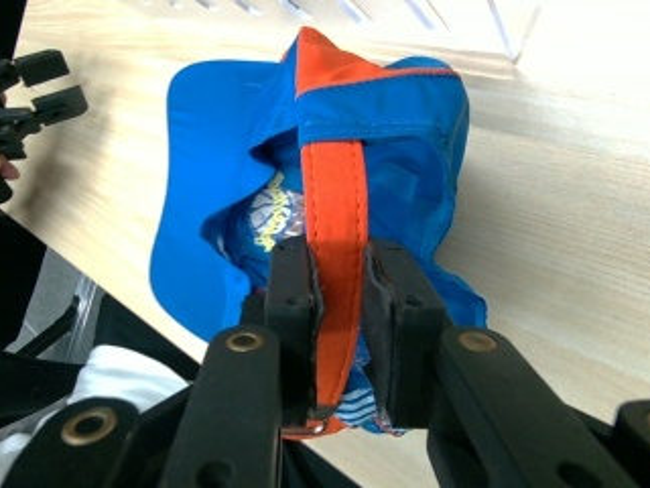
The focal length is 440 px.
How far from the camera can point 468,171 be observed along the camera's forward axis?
21.3 centimetres

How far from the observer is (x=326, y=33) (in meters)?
0.254

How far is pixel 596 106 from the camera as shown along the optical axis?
7.42 inches

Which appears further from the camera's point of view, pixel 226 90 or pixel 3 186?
pixel 3 186

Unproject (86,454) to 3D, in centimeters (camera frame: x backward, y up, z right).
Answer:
(-5.0, -2.5, -2.8)

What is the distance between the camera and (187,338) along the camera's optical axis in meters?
0.300

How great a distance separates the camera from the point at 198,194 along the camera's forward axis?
0.278 metres

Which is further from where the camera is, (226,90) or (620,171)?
(226,90)

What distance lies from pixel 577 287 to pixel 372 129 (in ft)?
0.400

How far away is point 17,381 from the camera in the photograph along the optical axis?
50.2 centimetres

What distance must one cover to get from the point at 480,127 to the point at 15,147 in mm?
334

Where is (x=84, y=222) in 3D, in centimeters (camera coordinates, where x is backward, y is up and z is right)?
(-37.6, 1.9, -21.2)

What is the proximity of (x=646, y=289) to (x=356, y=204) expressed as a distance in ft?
0.435

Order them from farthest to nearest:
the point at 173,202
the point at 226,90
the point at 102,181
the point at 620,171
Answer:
the point at 102,181, the point at 173,202, the point at 226,90, the point at 620,171

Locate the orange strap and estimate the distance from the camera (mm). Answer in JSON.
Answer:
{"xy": [334, 218], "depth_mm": 115}

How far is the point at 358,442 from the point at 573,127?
0.587 ft

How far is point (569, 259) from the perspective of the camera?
0.622ft

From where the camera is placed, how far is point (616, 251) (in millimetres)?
181

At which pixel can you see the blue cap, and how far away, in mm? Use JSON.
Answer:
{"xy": [315, 184], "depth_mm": 116}
